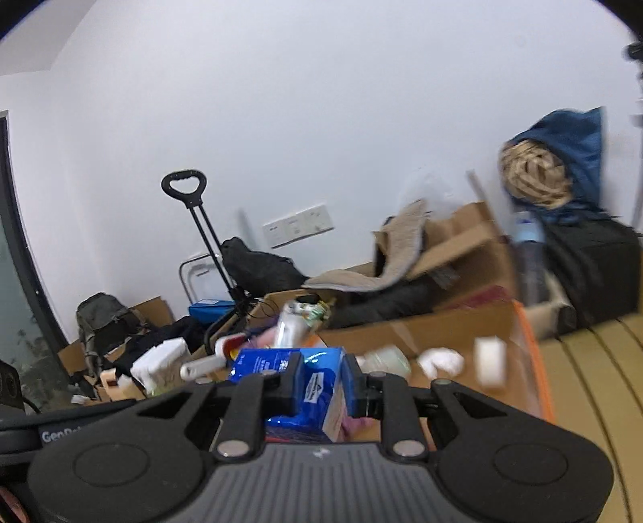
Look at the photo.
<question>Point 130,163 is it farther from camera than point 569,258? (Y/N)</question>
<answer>Y</answer>
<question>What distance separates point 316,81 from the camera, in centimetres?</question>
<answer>78.3 cm</answer>
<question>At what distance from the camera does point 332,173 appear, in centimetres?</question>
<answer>90.7 cm</answer>
